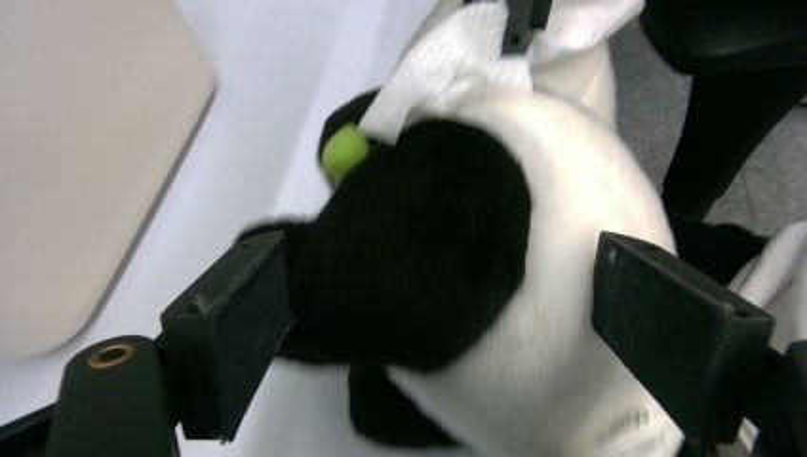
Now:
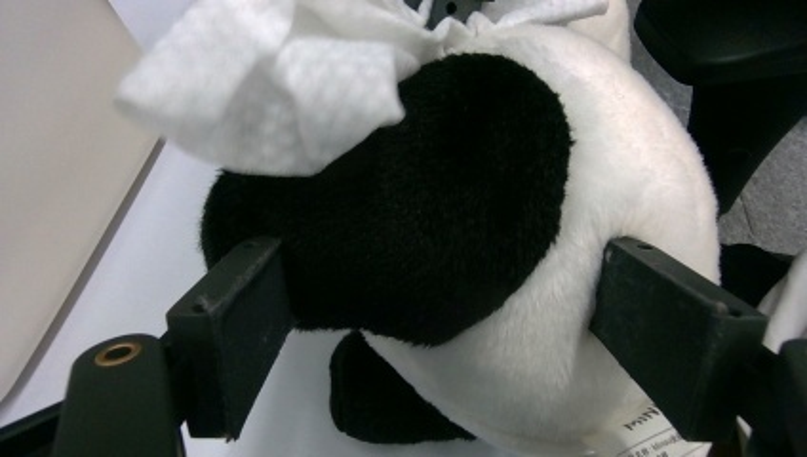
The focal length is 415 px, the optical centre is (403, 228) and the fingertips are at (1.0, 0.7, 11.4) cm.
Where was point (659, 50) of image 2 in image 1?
[663, 42]
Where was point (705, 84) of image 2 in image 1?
[704, 73]
